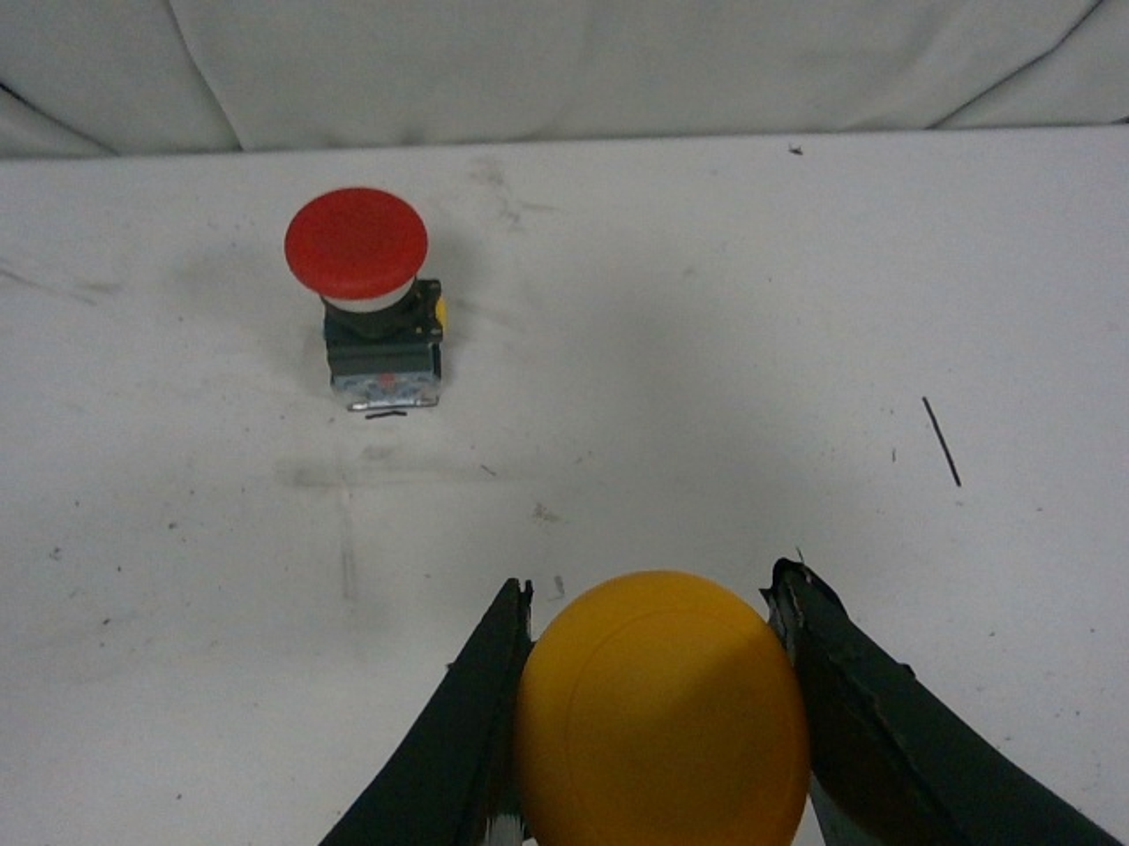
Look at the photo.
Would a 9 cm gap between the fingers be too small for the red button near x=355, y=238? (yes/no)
no
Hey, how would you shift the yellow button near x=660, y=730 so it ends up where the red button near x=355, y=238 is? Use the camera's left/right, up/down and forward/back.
left 6.7 cm / up 8.5 cm / forward 11.4 cm
